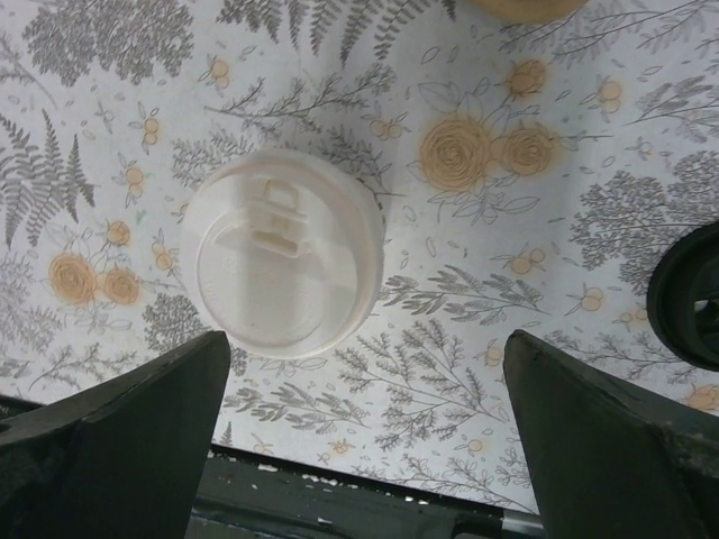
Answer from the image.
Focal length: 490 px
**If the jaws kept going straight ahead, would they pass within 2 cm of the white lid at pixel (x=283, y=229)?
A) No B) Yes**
A

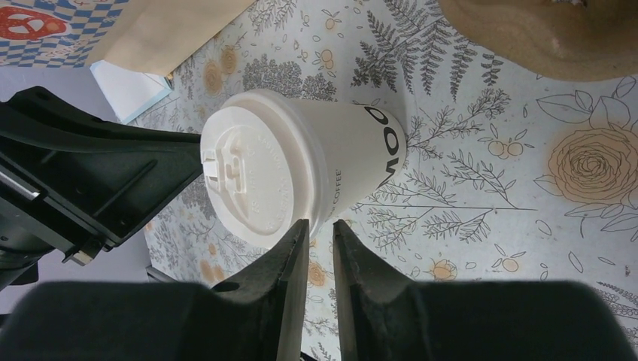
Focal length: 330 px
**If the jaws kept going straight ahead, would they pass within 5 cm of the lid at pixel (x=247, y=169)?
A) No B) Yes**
B

